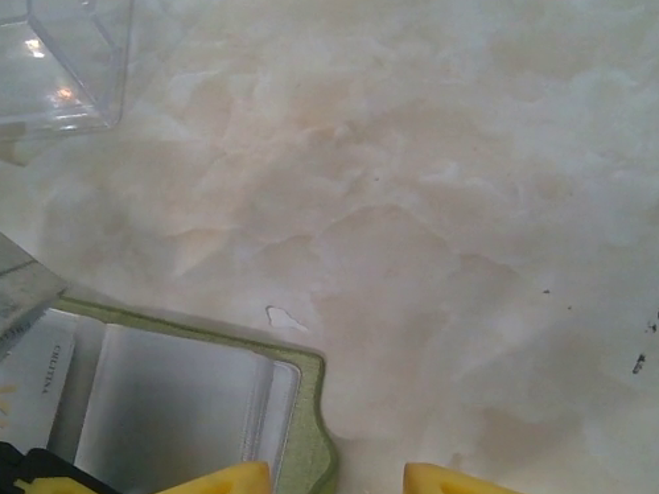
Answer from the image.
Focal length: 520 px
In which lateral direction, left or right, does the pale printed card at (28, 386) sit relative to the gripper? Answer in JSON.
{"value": "left"}
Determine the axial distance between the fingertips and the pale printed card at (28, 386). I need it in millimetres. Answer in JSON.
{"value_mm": 88}
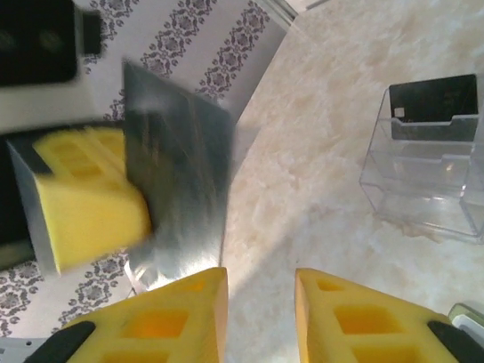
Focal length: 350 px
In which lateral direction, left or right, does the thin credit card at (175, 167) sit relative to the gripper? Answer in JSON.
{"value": "left"}
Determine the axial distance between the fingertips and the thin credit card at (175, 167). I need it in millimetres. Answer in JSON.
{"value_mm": 21}
